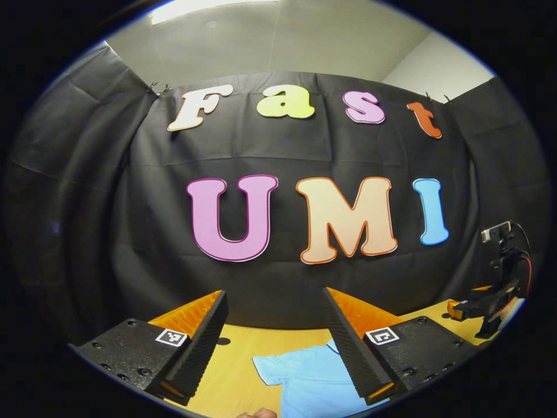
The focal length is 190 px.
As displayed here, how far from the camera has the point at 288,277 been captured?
1.780 feet

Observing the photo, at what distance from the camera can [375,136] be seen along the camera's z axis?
622 millimetres

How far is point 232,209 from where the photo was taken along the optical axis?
58.6 centimetres

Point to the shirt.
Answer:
[310,377]

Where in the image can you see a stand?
(499, 238)

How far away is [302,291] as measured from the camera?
535 mm

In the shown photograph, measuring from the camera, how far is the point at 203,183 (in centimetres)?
60.1

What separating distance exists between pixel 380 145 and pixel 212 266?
2.629ft

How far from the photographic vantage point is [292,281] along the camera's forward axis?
54.0cm

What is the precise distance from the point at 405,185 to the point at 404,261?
30.8 centimetres

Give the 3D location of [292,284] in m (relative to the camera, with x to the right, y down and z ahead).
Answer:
(0.044, 0.268, 0.540)

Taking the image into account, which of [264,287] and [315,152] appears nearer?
[264,287]

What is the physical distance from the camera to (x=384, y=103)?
64.8 cm

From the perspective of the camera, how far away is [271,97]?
0.693 m

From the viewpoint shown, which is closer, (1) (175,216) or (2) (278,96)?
(1) (175,216)

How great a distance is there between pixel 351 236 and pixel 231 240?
0.380 meters

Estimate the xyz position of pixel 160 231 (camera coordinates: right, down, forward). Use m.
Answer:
(-0.437, 0.095, 0.583)

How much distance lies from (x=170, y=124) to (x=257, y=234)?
2.386 feet
